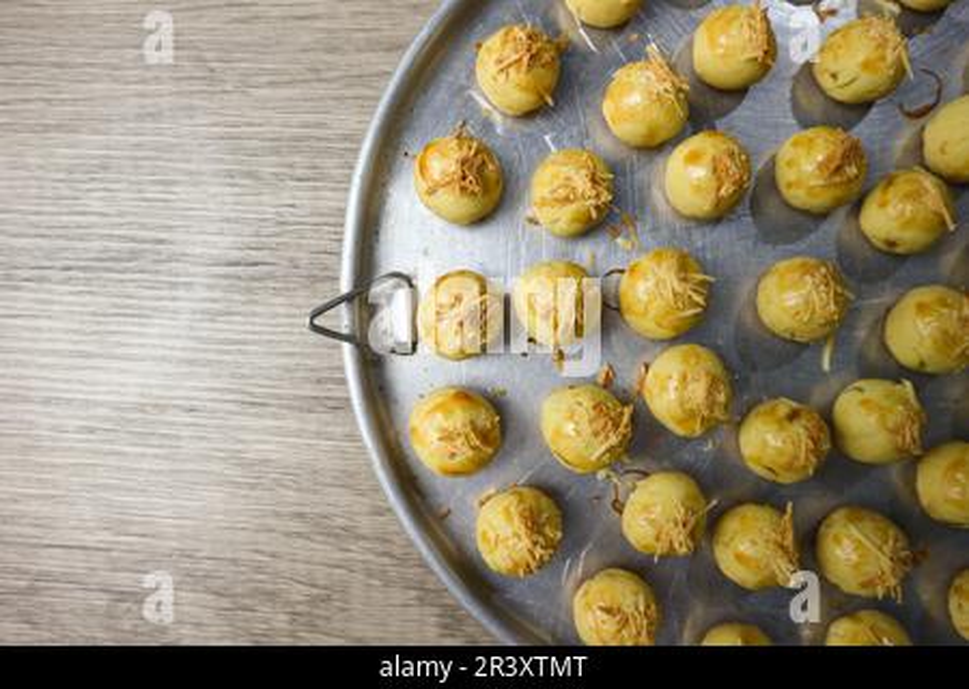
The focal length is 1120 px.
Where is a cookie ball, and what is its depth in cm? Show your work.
Pixel: (647, 102)
Endpoints: (634, 145), (659, 52)
Apparent size = √((659 - 634)² + (145 - 52)²) = 96 px
True size ≈ 3.1 cm
Depth = focal length × true size / apparent size = 1120 × 3.1 / 96 = 36.2 cm
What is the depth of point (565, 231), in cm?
37.4
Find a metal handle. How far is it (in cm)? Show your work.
Pixel: (354, 298)
Endpoints: (311, 330), (412, 280)
Apparent size = √((412 - 311)² + (330 - 280)²) = 113 px
True size ≈ 3.7 cm
Depth = focal length × true size / apparent size = 1120 × 3.7 / 113 = 36.7 cm
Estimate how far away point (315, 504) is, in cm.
40.7
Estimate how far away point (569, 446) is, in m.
0.363
